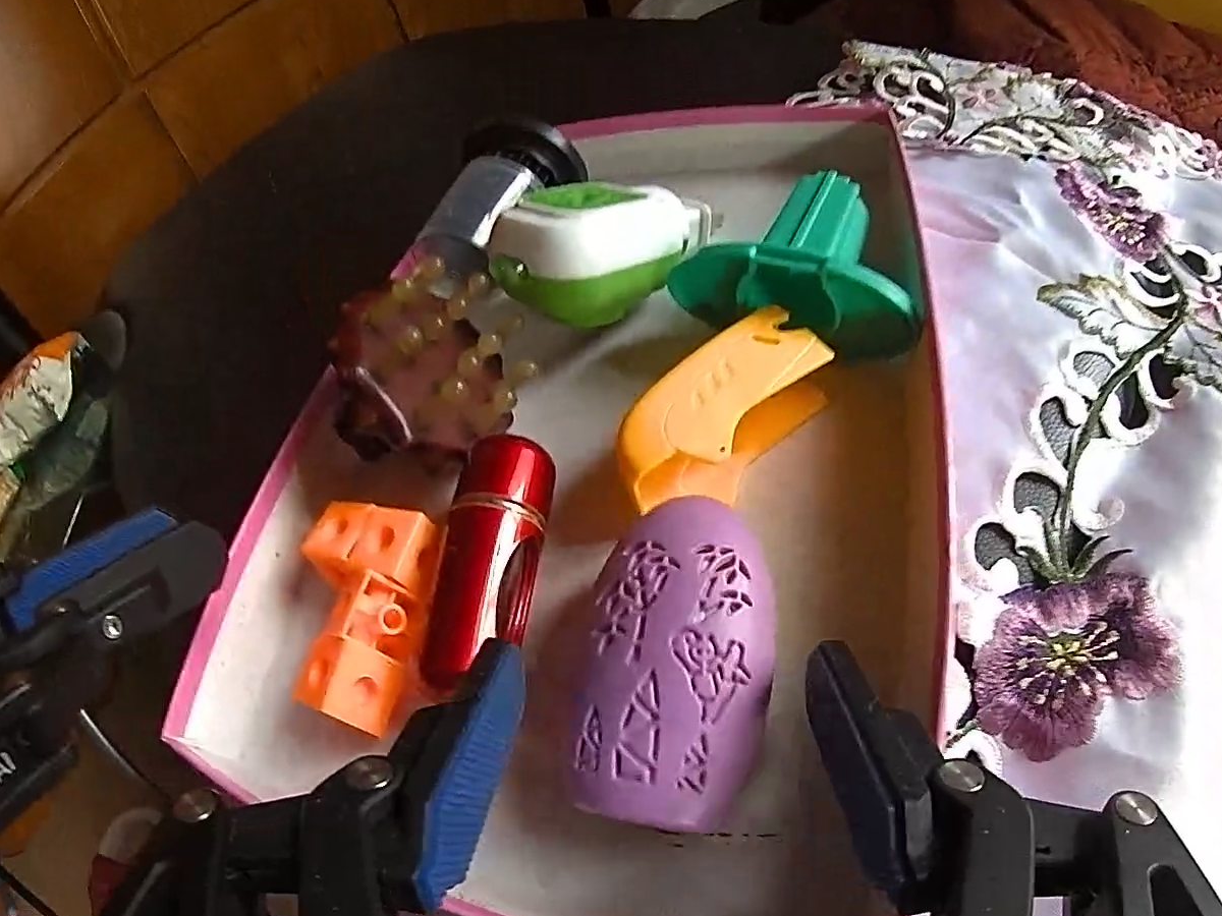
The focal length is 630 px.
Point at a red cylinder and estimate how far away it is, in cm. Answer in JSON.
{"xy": [490, 555], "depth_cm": 14.7}
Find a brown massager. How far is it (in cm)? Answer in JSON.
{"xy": [424, 377], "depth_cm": 16.0}
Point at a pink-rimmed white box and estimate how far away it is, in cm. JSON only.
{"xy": [933, 427], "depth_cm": 14.0}
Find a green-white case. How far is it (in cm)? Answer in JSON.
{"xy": [602, 249], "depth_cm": 17.6}
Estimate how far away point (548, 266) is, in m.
0.176
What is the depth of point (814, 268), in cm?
16.3
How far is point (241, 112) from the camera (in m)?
0.595
